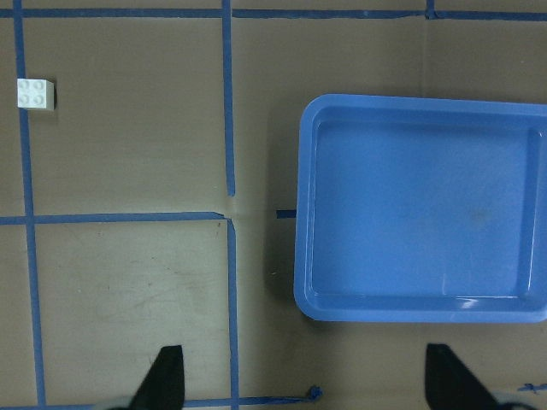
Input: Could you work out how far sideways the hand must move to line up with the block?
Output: left: 27.1 cm
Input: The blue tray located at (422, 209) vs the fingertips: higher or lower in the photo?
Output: higher
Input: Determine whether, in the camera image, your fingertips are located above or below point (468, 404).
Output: above
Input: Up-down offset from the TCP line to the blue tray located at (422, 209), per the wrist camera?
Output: up: 2.0 cm
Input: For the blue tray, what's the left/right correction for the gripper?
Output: right: 15.5 cm
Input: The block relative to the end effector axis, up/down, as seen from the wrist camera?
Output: up: 14.8 cm
